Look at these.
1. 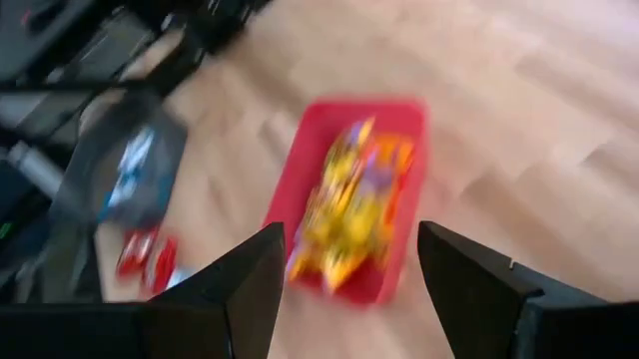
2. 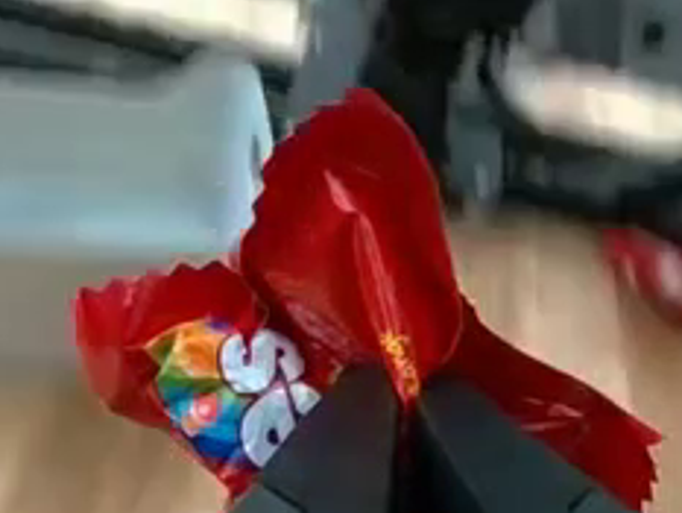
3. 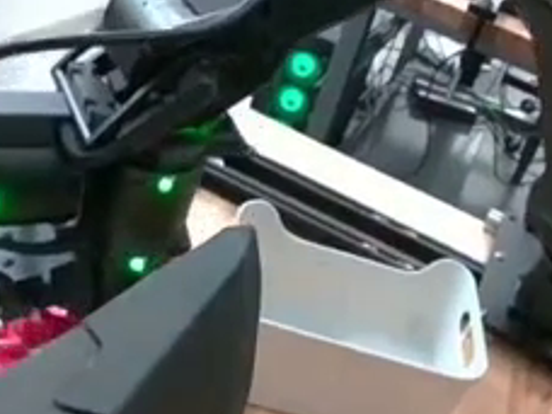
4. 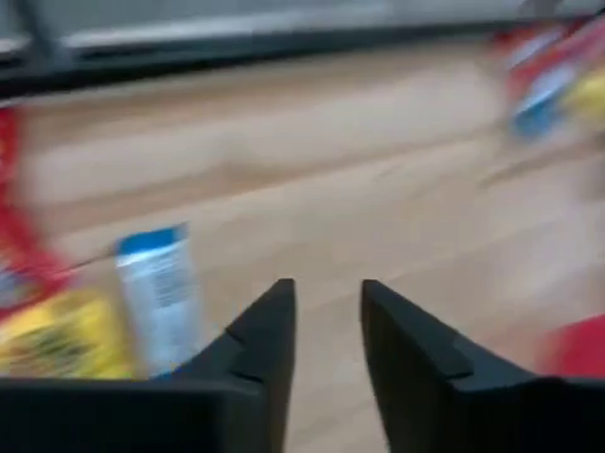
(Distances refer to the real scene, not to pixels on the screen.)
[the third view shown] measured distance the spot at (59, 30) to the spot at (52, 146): 2705mm.
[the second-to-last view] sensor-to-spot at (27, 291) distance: 434mm.
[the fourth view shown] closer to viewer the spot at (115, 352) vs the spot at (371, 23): The spot at (115, 352).
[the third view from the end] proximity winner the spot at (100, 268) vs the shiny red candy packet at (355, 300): The shiny red candy packet at (355, 300).
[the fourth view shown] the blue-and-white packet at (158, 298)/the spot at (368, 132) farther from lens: The spot at (368, 132).
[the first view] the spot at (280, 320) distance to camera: 333mm.
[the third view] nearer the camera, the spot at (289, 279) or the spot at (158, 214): The spot at (158, 214).
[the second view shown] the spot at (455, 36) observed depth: 485mm.
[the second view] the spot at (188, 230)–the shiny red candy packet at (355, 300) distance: 365mm.
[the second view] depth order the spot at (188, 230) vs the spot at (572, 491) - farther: The spot at (188, 230).
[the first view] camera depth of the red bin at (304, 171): 344mm.
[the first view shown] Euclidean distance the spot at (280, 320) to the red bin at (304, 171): 157mm.
